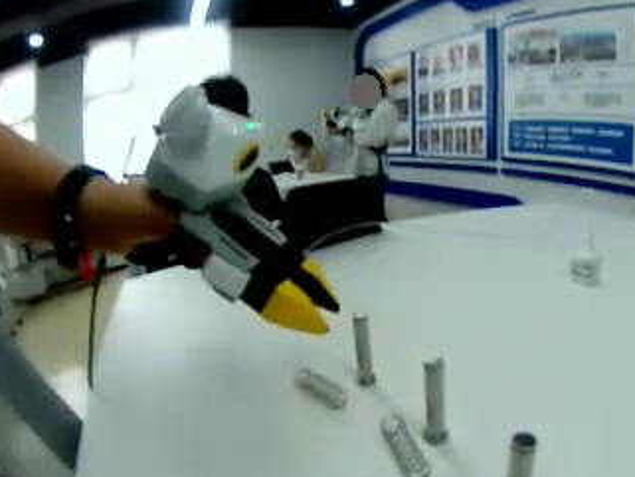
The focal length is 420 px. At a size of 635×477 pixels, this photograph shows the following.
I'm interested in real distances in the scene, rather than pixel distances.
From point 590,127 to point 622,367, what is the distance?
236.0cm

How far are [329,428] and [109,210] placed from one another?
0.738ft

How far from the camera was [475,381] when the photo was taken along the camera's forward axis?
286 mm

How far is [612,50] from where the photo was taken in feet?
5.864

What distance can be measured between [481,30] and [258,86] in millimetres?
2643

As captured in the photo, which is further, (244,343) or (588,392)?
(244,343)

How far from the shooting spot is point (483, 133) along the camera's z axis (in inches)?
117.52

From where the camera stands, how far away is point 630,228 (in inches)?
30.84

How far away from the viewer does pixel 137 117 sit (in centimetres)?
423.7

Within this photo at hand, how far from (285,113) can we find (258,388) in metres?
4.761

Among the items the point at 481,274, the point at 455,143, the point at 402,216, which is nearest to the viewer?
the point at 481,274

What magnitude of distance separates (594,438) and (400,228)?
0.681m

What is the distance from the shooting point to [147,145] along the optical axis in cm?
433.1

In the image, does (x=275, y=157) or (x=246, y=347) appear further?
(x=275, y=157)

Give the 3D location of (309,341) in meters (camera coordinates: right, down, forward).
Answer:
(-0.009, 0.098, 0.395)

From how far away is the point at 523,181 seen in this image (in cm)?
266.5

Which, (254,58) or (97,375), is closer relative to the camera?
(97,375)

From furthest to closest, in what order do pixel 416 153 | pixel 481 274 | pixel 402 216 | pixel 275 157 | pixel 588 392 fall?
pixel 275 157 > pixel 402 216 > pixel 416 153 > pixel 481 274 > pixel 588 392

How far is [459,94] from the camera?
3174mm

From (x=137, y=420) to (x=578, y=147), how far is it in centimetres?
262.3

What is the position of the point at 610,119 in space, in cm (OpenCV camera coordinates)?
(157.5, -78.1, 190.0)

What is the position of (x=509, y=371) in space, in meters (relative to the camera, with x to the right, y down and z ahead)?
(0.149, 0.103, 0.290)

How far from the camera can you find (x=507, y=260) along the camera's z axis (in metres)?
0.584
